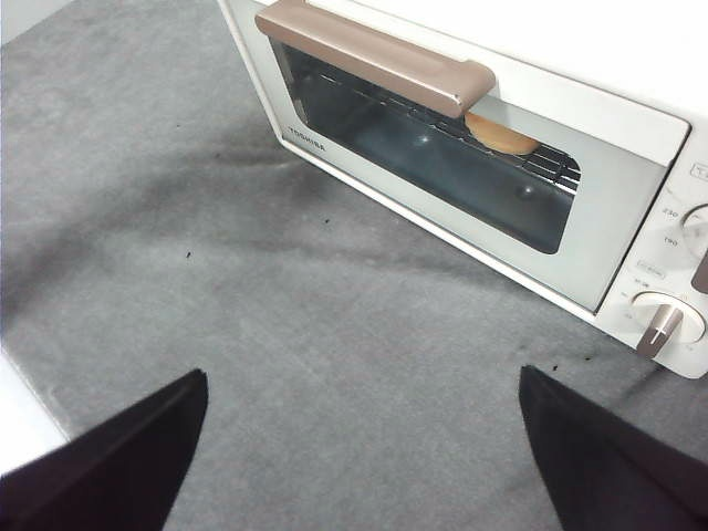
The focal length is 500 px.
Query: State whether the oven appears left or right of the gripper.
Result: Right.
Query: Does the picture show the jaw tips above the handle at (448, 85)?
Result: No.
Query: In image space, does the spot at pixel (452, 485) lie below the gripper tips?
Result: Yes.
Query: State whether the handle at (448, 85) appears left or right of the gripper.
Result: Right.
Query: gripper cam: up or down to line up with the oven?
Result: Up.
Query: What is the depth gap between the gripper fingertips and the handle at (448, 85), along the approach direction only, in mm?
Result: Approx. 122 millimeters.
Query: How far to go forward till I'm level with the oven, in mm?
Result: Approx. 152 millimeters.
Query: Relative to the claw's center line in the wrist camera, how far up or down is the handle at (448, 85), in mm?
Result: 66 millimeters up.
